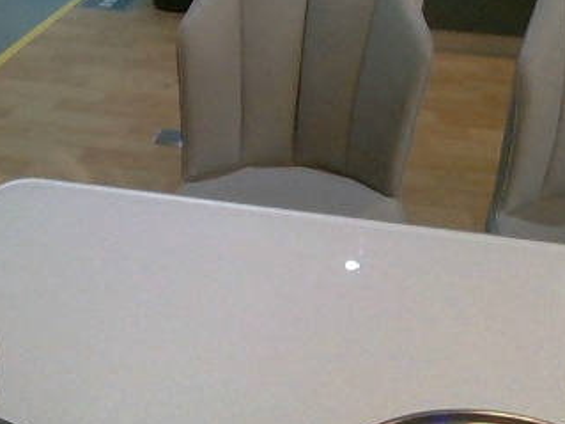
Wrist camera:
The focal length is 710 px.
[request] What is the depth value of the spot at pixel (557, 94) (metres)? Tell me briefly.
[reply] Depth: 1.327 meters.
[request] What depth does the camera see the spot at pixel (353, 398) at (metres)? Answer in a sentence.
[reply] The depth is 0.597 meters.
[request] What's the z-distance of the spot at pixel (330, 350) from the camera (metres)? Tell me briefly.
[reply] 0.642 meters.
